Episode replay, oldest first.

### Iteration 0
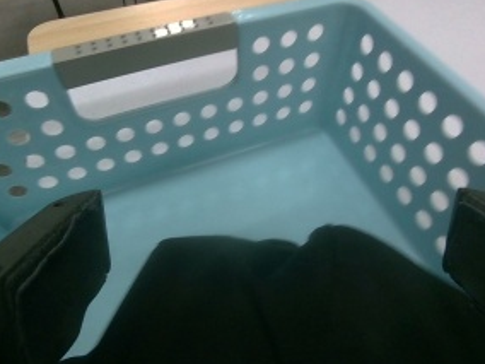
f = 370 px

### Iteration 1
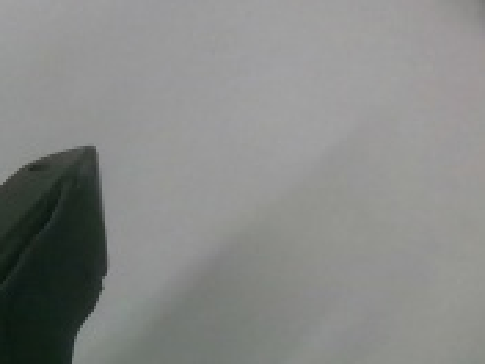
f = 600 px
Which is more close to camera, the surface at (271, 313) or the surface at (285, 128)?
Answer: surface at (271, 313)
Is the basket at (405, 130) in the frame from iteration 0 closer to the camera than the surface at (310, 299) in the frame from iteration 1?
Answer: no
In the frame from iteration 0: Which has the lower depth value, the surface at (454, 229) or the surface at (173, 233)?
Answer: surface at (454, 229)
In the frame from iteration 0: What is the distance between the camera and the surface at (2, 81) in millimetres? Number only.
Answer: 146
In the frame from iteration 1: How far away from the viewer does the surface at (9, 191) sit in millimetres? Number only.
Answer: 84
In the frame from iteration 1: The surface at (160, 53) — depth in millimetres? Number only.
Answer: 175
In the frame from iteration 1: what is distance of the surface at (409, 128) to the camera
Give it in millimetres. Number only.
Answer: 171
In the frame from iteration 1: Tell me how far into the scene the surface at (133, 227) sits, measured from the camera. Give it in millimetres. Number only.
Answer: 148
